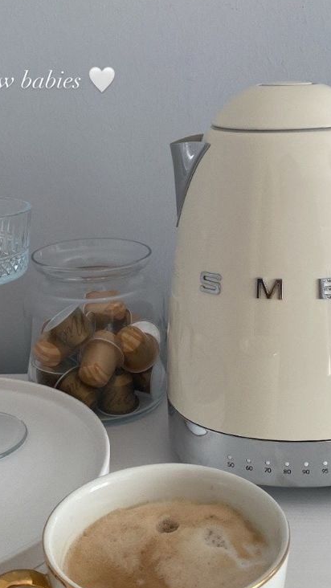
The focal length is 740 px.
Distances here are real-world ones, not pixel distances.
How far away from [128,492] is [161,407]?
0.28 m

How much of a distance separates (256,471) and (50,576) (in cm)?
20

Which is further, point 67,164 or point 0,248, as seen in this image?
point 67,164

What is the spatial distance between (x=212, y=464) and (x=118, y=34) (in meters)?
0.41

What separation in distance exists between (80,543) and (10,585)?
0.14ft

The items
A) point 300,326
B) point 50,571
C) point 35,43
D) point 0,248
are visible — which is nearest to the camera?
point 50,571

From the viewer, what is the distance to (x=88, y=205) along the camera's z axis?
0.75m

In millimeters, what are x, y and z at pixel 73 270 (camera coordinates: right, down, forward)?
(-82, -21, 655)

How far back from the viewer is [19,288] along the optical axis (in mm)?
773

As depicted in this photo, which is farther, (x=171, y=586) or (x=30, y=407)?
(x=30, y=407)

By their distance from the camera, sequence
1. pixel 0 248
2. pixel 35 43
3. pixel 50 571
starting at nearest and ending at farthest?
pixel 50 571
pixel 0 248
pixel 35 43

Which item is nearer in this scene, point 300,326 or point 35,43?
point 300,326

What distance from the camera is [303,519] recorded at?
20.0 inches

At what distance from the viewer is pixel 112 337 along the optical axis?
0.65m

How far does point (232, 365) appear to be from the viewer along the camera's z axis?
490 millimetres

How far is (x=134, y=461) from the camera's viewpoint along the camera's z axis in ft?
1.93

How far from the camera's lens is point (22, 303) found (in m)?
0.78

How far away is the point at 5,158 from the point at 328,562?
0.48 m

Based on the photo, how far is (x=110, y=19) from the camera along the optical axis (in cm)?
69

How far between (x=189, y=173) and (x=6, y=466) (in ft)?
0.83

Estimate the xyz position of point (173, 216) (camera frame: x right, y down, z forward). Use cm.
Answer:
(1, -8, 75)

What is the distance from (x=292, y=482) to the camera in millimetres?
503

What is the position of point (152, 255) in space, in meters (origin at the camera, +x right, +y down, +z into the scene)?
(-0.01, -0.04, 0.75)
